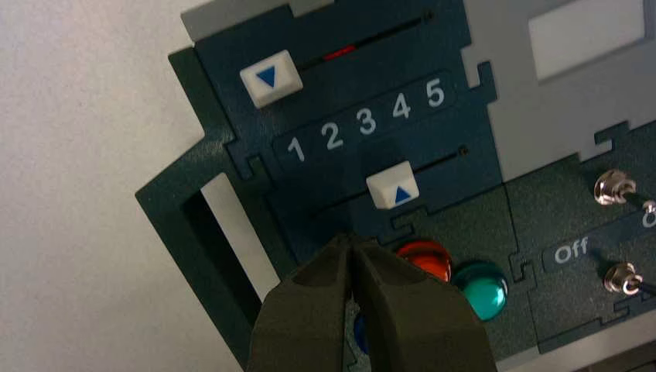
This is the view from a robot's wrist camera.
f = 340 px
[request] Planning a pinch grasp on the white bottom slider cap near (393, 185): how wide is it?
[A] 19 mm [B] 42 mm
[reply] A
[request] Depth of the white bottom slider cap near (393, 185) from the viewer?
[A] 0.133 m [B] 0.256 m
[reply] A
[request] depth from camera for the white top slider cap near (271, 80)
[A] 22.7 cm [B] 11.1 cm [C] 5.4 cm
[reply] B
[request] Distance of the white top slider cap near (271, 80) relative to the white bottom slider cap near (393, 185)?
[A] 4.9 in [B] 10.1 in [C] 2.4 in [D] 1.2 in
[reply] C
